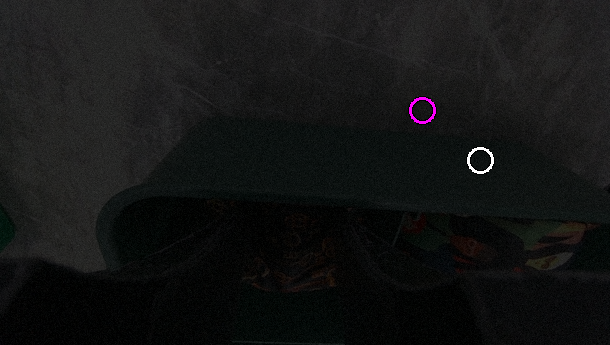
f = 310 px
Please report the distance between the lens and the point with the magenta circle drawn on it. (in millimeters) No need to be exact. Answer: About 179 mm
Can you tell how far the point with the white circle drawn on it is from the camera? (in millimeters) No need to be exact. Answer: About 150 mm
